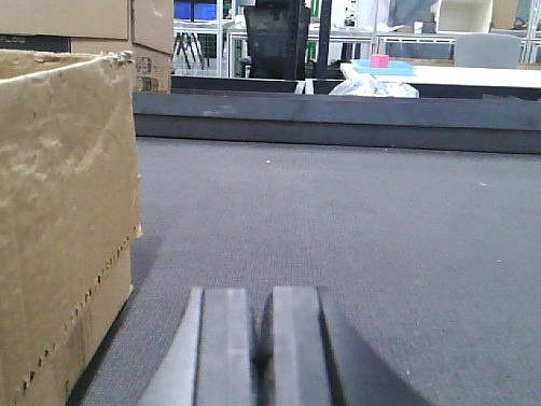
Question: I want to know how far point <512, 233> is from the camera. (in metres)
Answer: From the lens, point <512, 233> is about 0.603 m away.

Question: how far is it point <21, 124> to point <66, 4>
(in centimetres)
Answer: Going straight from point <21, 124> to point <66, 4> covers 73.5 cm.

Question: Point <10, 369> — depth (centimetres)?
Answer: Point <10, 369> sits 22.2 cm from the camera.

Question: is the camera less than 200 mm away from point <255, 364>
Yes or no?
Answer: Yes.

